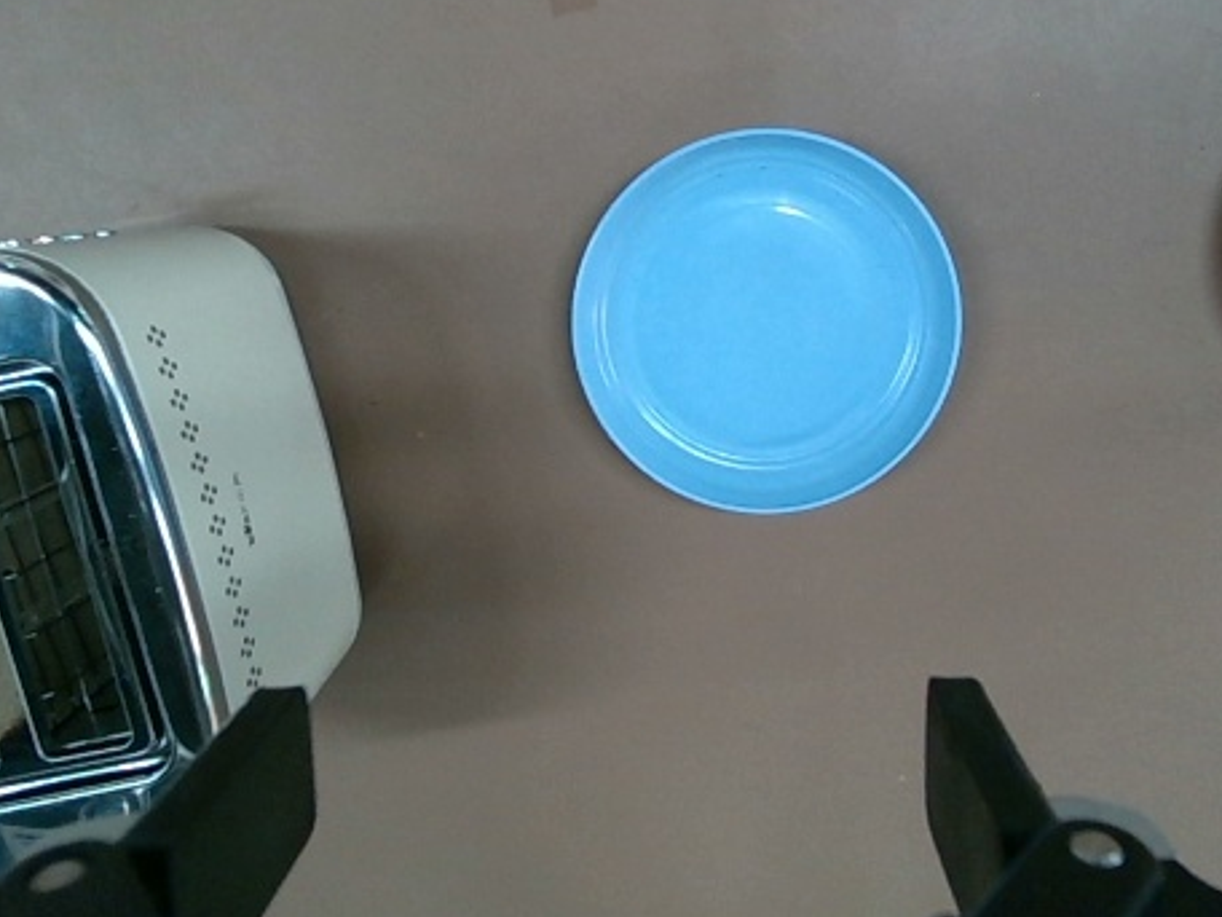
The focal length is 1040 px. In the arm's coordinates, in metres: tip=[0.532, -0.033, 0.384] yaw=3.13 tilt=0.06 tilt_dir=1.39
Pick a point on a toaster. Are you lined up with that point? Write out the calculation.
Toaster: pixel (89, 395)
Where the gripper would land: (679, 323)
Error right in the image ≈ -0.209 m
Error up in the image ≈ 0.007 m (measured parallel to the ground, though from here the point appears below the landing spot)
Image right, in the arm's axes = (cos(yaw), sin(yaw)) = (cos(3.13), sin(3.13)) = (-1.000, 0.012)
Image up, in the arm's axes = (-sin(yaw), cos(yaw)) = (-0.012, -1.000)
Move = error right * image right + error up * image up = -0.209 * (-1.000, 0.012) + 0.007 * (-0.012, -1.000) = (0.209, -0.010) m
Goal = tip + move = (0.532, -0.033) + (0.209, -0.010) = (0.741, -0.043) m
Distance to move = sqrt(0.209^2 + (-0.010)^2) = 0.209 m
Lined up (within 0.02 m)? 0.209 >= 0.02, so no
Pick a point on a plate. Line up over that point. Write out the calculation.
Plate: pixel (770, 301)
Where the gripper would land: (679, 323)
Error right in the image ≈ 0.048 m
Error up in the image ≈ 0.011 m
Image right, in the arm's axes = (cos(yaw), sin(yaw)) = (cos(3.13), sin(3.13)) = (-1.000, 0.012)
Image up, in the arm's axes = (-sin(yaw), cos(yaw)) = (-0.012, -1.000)
Move = error right * image right + error up * image up = 0.048 * (-1.000, 0.012) + 0.011 * (-0.012, -1.000) = (-0.048, -0.010) m
Goal = tip + move = (0.532, -0.033) + (-0.048, -0.010) = (0.484, -0.043) m
Distance to move = sqrt((-0.048)^2 + (-0.010)^2) = 0.049 m
Already lined up (within 0.02 m)? 0.049 >= 0.02, so no
